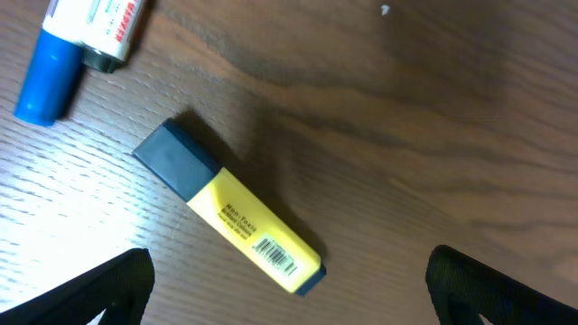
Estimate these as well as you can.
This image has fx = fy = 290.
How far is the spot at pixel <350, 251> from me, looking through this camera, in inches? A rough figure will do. The depth of the spot at pixel <350, 251> is 7 inches.
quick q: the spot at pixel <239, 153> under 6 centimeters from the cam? no
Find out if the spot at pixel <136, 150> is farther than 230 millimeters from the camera no
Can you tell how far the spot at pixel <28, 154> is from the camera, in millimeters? The spot at pixel <28, 154> is at a depth of 135 millimeters.
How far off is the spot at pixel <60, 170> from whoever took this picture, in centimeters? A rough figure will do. Seen from the camera, the spot at pixel <60, 170> lies at a depth of 14 centimeters.
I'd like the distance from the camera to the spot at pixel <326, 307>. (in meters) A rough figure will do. In camera coordinates, the spot at pixel <326, 307> has a depth of 0.18 meters.
